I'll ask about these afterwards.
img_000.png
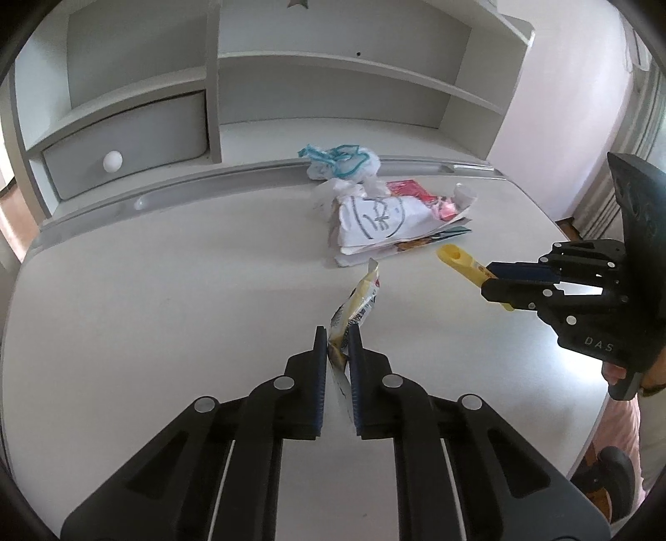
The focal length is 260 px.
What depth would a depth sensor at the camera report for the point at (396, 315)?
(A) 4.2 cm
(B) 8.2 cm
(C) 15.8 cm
C
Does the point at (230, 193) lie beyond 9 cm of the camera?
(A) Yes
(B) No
A
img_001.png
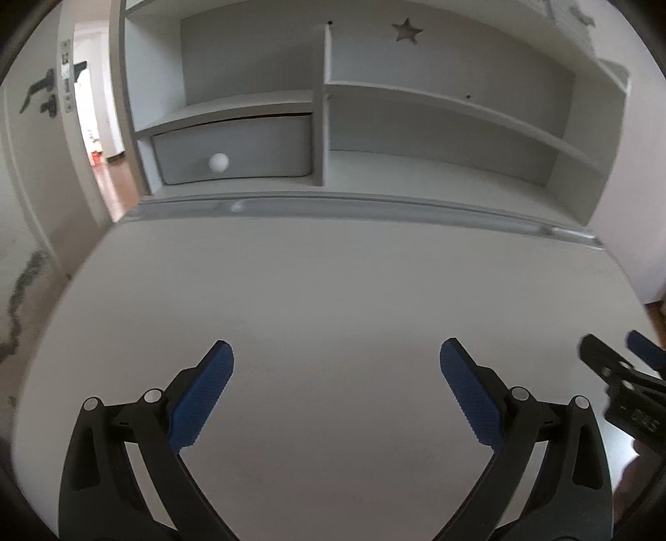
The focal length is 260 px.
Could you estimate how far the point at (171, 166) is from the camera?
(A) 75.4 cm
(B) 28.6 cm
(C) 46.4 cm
B
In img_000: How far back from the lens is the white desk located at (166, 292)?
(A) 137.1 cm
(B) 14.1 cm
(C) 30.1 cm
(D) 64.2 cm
B
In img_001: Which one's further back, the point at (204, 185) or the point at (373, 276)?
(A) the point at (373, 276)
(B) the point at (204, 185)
B
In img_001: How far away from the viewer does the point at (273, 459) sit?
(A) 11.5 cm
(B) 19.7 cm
A
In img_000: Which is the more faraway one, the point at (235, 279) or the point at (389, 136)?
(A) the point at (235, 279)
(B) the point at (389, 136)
B
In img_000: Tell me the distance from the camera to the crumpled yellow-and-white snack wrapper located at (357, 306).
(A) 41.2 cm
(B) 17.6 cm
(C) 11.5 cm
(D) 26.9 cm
C
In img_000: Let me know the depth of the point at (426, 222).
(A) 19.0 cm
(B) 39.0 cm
A
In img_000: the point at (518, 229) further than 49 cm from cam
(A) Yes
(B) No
B
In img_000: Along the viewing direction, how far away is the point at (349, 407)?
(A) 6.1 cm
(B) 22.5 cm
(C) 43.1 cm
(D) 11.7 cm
D
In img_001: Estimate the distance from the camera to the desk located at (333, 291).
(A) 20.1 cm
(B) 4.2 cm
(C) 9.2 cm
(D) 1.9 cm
A
